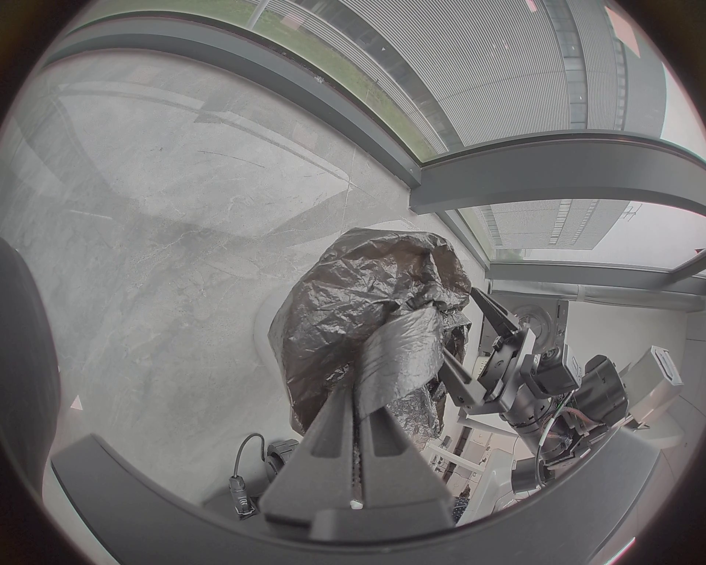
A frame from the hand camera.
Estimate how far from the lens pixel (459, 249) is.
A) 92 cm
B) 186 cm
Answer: A)
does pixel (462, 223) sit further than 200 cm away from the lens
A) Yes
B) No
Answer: B)
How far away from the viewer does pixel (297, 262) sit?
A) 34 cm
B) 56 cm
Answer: A)
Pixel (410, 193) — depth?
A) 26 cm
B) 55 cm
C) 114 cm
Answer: B)
